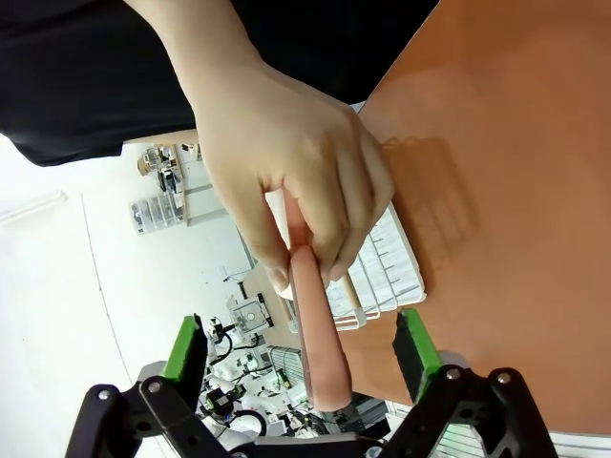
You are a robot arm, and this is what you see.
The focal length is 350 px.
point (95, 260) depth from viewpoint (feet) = 16
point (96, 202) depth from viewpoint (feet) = 17
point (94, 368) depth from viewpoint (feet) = 15
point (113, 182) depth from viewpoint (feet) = 17
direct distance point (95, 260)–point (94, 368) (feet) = 6
